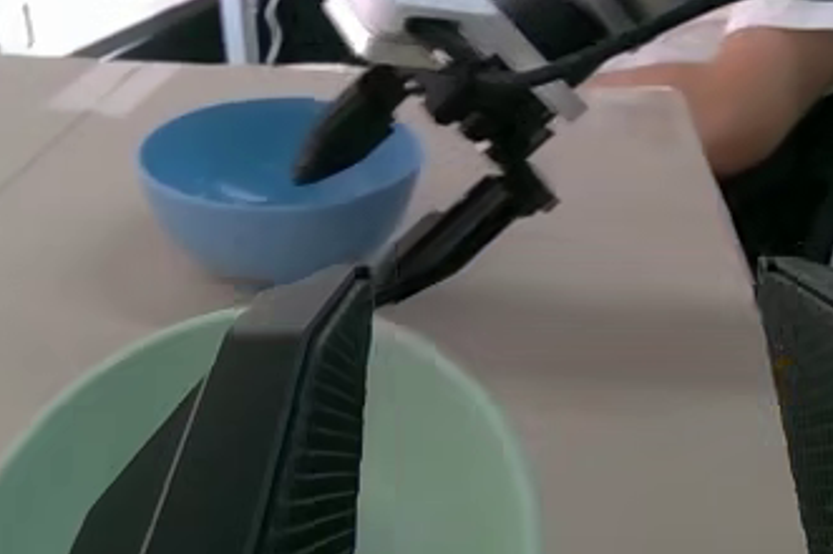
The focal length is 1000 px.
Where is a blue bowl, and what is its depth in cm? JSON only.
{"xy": [293, 240], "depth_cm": 43.3}
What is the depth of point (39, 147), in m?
0.60
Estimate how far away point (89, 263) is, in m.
0.48
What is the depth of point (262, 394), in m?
0.07
